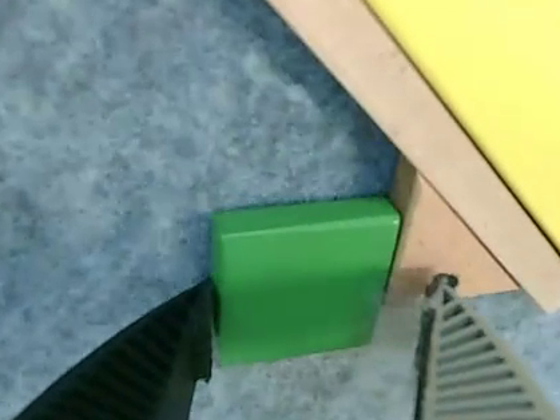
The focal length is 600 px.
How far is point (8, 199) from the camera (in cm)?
10.4
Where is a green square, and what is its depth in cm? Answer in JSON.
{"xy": [301, 269], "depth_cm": 11.4}
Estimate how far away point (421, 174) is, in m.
0.105
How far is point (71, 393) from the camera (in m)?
0.094
